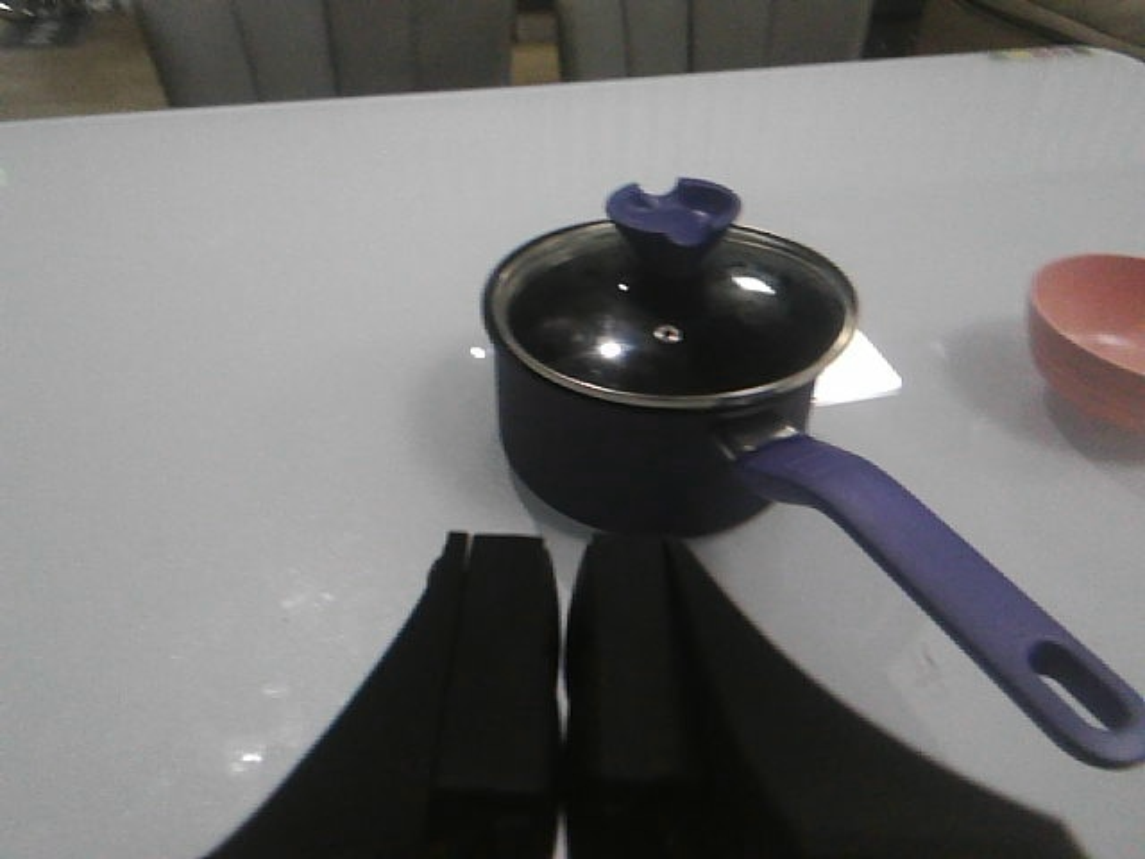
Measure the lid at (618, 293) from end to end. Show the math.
Physical span ≈ 17.7 cm
Endpoints: (485, 293), (852, 293)
Apparent span = 852 - 485 = 367 px
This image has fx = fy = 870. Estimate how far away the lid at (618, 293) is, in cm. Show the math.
Distance from the camera = focal length × physical span / apparent span = 870 × 17.7 / 367 = 42.0 cm
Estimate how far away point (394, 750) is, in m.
0.074
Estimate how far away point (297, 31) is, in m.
1.216
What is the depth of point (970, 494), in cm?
44.7
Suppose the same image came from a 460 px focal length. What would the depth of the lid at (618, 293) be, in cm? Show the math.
Distance from the camera = focal length × physical span / apparent span = 460 × 17.7 / 367 = 22.2 cm
